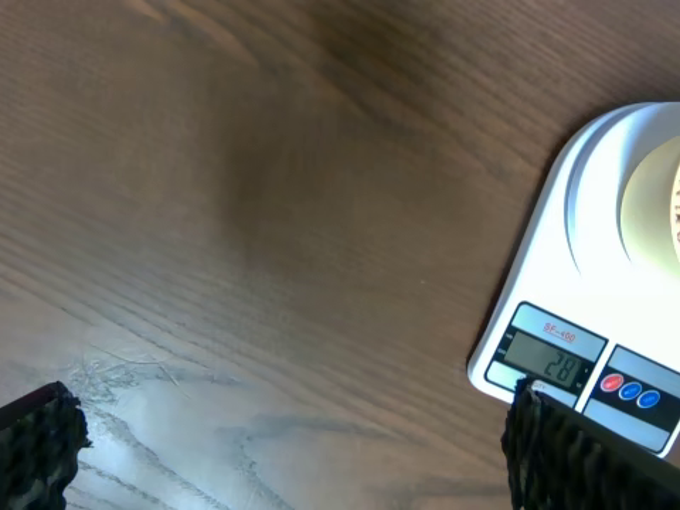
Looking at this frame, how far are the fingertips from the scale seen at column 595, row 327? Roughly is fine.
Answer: approx. 0.27 metres
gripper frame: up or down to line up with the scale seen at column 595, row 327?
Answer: down
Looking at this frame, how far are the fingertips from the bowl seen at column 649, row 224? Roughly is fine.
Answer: approx. 0.24 metres
